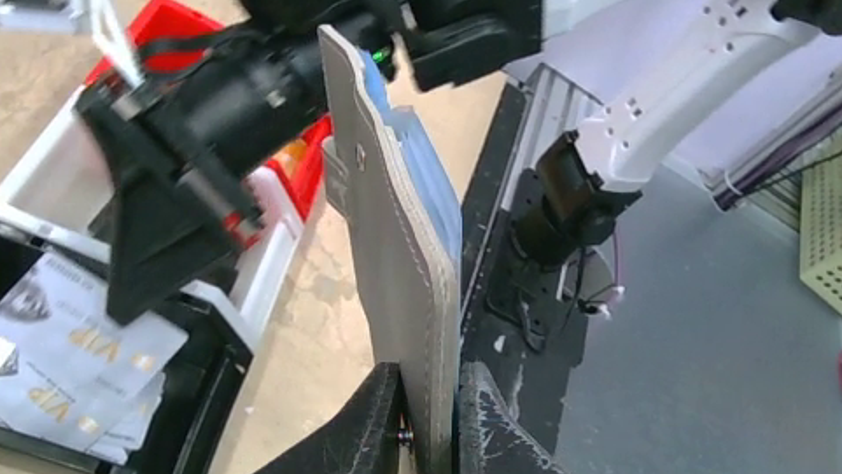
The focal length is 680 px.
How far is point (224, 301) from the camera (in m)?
0.45
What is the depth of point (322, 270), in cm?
57.8
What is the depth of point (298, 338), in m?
0.54
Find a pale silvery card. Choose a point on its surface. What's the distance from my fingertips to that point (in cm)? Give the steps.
Where the fingertips would meet: pixel (434, 379), depth ≈ 14.8 cm
Pale silvery card: pixel (53, 312), depth ≈ 41.1 cm
Ahead = object depth − fingertip depth = 41.1 − 14.8 = 26.3 cm
Right of the fingertips ≈ -24.8 cm
Down from the fingertips ≈ 0.4 cm
Total distance = √(ahead² + right² + down²) = √(26.3² + (-24.8)² + 0.4²) = 36.2 cm
